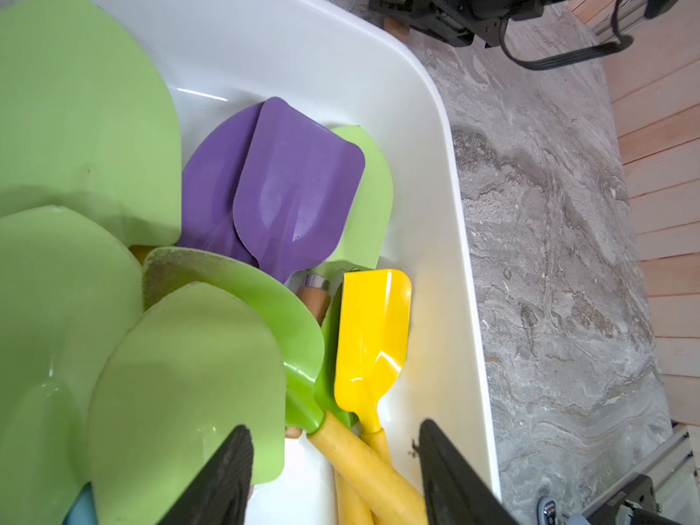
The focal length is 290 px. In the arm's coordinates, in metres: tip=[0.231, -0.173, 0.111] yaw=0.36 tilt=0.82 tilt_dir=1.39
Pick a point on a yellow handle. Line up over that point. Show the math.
Yellow handle: at (388, 493)
Where the gripper would land: (257, 388)
Error right in the picture ≈ 0.060 m
Error up in the picture ≈ -0.048 m
Picture right, in the arm's axes = (cos(yaw), sin(yaw)) = (cos(0.36), sin(0.36)) = (0.936, 0.352)
Picture up, in the arm's axes = (-sin(yaw), cos(yaw)) = (-0.352, 0.936)
Move = error right × picture right + error up × picture up = 0.060 × (0.936, 0.352) + (-0.048) × (-0.352, 0.936) = (0.073, -0.024) m
Goal = tip + move = (0.231, -0.173) + (0.073, -0.024) = (0.304, -0.197) m
Length of the move = √(0.073² + (-0.024)²) = 0.077 m
Lined up before moving (within 0.02 m)? 0.077 ≥ 0.02, so no
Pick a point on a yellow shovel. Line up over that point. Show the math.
Yellow shovel: at (376, 292)
Where the gripper would land: (257, 388)
Error right in the picture ≈ 0.067 m
Error up in the picture ≈ 0.055 m
Picture right, in the arm's axes = (cos(yaw), sin(yaw)) = (cos(0.36), sin(0.36)) = (0.936, 0.352)
Picture up, in the arm's axes = (-sin(yaw), cos(yaw)) = (-0.352, 0.936)
Move = error right × picture right + error up × picture up = 0.067 × (0.936, 0.352) + 0.055 × (-0.352, 0.936) = (0.043, 0.075) m
Goal = tip + move = (0.231, -0.173) + (0.043, 0.075) = (0.274, -0.098) m
Length of the move = √(0.043² + 0.075²) = 0.086 m
Lined up before moving (within 0.02 m)? 0.086 ≥ 0.02, so no
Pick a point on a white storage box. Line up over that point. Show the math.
White storage box: at (233, 53)
Where the gripper would land: (257, 388)
Error right in the picture ≈ -0.033 m
Error up in the picture ≈ 0.175 m
Picture right, in the arm's axes = (cos(yaw), sin(yaw)) = (cos(0.36), sin(0.36)) = (0.936, 0.352)
Picture up, in the arm's axes = (-sin(yaw), cos(yaw)) = (-0.352, 0.936)
Move = error right × picture right + error up × picture up = -0.033 × (0.936, 0.352) + 0.175 × (-0.352, 0.936) = (-0.092, 0.152) m
Goal = tip + move = (0.231, -0.173) + (-0.092, 0.152) = (0.139, -0.021) m
Length of the move = √((-0.092)² + 0.152²) = 0.178 m
Lined up before moving (within 0.02 m)? 0.178 ≥ 0.02, so no
